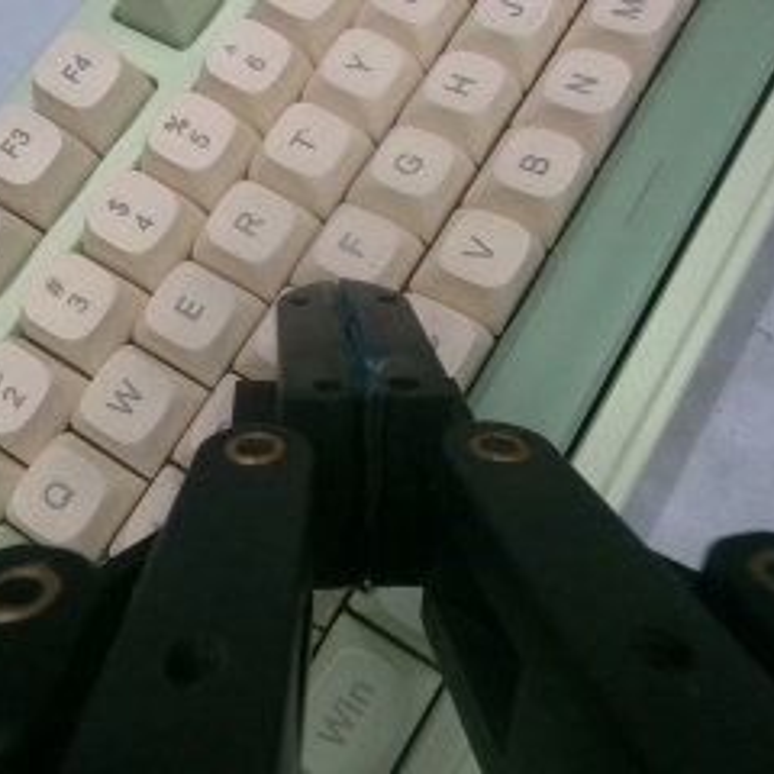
teleop here, will one of the cream keys fit between the pads at 4.1 centimeters open?

Yes

How far from the camera would you say the cream keys is, in centimeters? Digits only.

12.4

For this image, determine the depth of the green space bar. Answer in centimeters. Digits only.

11.7

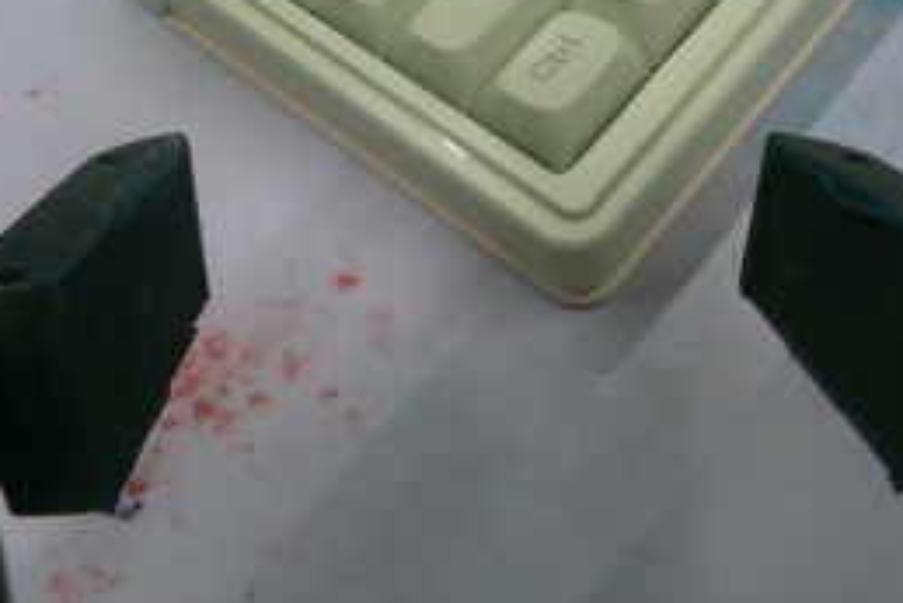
teleop here, will the Ctrl key fit between the pads at 1.1 centimeters open?

No

How far from the camera would you say the Ctrl key is, in centimeters? Digits only.

11.0

